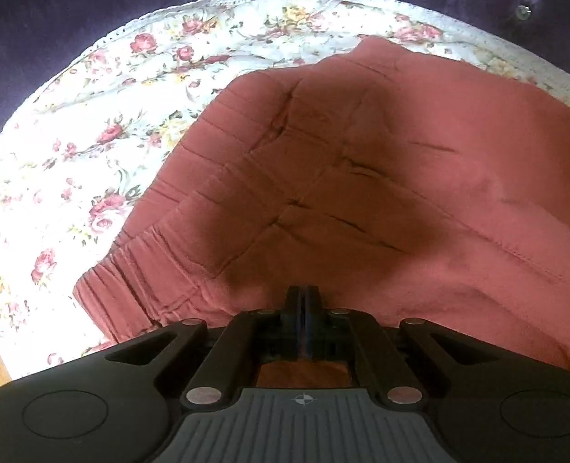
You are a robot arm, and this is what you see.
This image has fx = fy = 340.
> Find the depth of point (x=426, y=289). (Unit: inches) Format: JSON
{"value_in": 6}
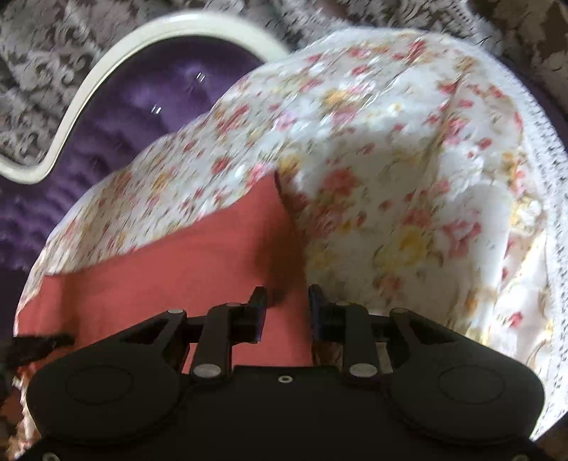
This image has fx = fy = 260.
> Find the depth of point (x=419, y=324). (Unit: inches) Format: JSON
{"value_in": 3}
